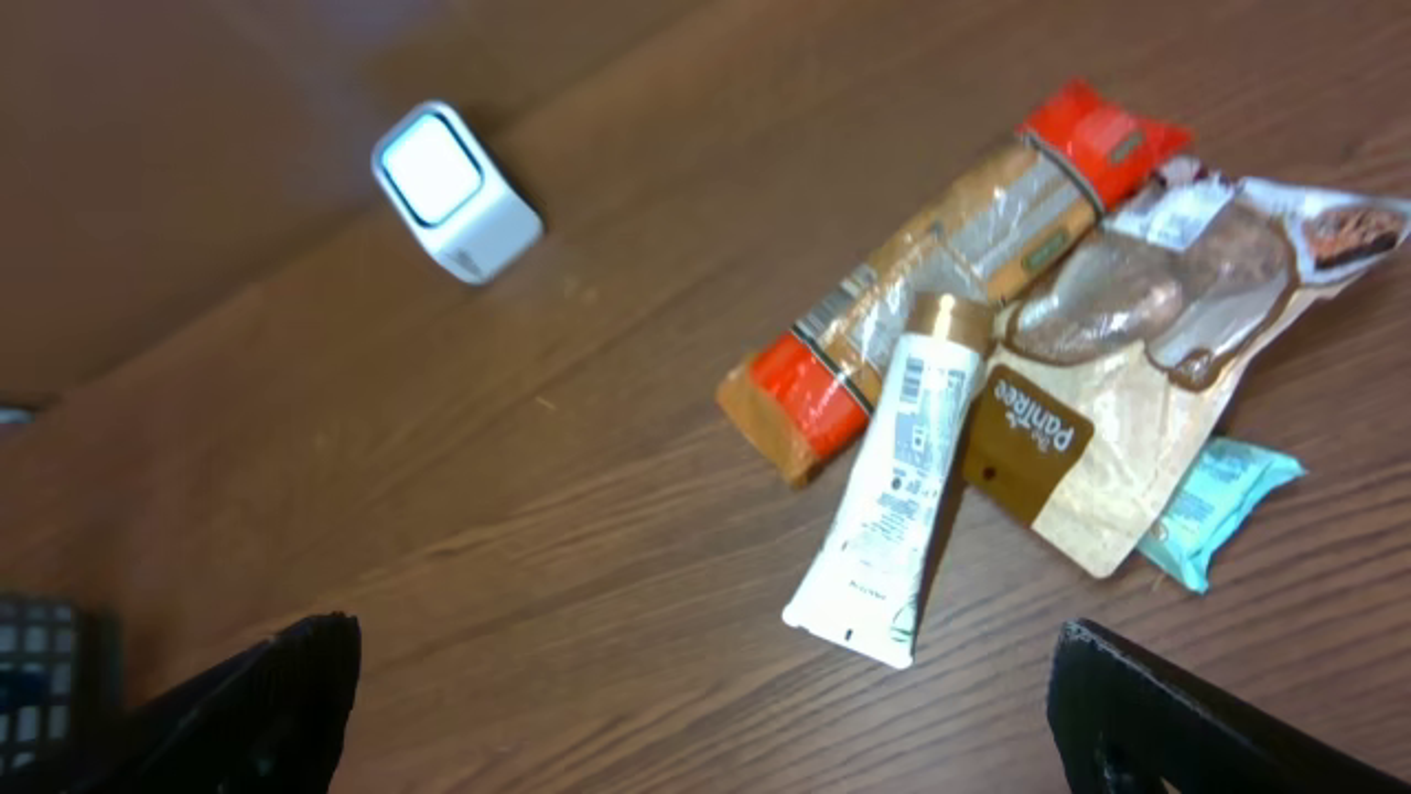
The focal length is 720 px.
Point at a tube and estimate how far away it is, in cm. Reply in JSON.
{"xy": [854, 605], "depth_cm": 41.0}
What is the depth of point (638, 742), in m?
0.459
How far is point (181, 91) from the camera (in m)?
0.582
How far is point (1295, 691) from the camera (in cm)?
33.6
